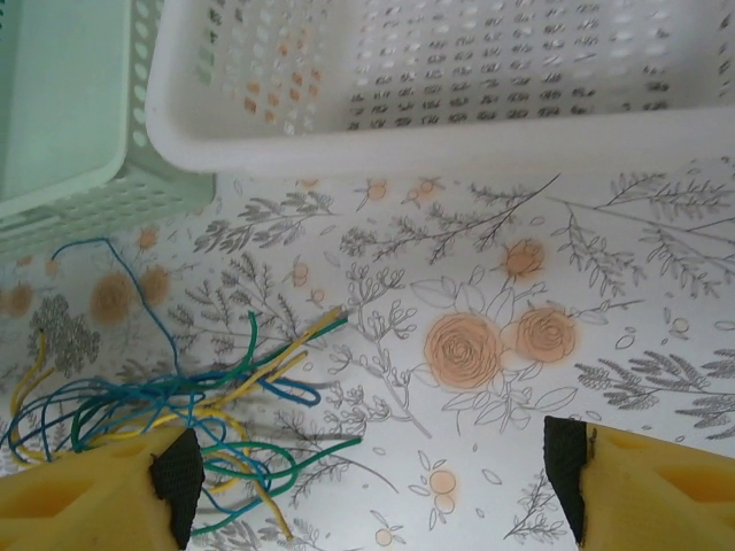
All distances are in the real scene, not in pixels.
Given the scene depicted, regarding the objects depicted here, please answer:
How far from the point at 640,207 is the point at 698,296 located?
1.88 inches

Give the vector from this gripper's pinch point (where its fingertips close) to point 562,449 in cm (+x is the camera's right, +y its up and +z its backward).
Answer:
(3.7, 0.0, 0.3)

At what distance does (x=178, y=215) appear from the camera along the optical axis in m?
0.321

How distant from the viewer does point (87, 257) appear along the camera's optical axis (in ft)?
1.141

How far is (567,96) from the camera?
9.02 inches

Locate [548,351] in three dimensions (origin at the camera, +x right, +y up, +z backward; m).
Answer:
(0.085, -0.037, -0.214)

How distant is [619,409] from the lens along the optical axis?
0.199 m

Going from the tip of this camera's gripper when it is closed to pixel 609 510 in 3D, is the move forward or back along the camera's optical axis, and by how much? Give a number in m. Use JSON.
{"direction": "back", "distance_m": 0.020}

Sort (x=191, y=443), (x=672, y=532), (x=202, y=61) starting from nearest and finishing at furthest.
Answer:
(x=672, y=532)
(x=191, y=443)
(x=202, y=61)

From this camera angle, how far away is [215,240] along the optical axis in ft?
0.995

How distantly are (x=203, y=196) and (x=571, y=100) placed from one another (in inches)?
9.05

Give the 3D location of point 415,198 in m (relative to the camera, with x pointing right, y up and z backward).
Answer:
(0.025, 0.044, -0.255)

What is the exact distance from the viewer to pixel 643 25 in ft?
0.729

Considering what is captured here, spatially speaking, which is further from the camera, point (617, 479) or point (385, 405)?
point (385, 405)

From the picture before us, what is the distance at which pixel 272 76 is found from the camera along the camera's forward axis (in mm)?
244

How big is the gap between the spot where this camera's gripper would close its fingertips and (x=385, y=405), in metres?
0.150

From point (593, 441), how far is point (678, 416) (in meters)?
0.149

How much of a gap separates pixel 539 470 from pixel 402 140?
0.162m

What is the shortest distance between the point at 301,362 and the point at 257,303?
0.049 metres

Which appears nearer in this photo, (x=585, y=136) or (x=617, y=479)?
(x=617, y=479)

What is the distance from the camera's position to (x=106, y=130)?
1.194 feet

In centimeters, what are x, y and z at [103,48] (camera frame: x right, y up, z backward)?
(-23.3, 19.7, -38.6)

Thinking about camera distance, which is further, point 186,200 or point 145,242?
point 145,242

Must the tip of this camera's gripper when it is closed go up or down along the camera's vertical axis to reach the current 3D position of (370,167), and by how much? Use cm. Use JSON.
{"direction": "up", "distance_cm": 7.2}

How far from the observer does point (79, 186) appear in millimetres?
240

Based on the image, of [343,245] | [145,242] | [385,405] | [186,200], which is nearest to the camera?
[385,405]

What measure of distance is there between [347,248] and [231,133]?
0.090 meters
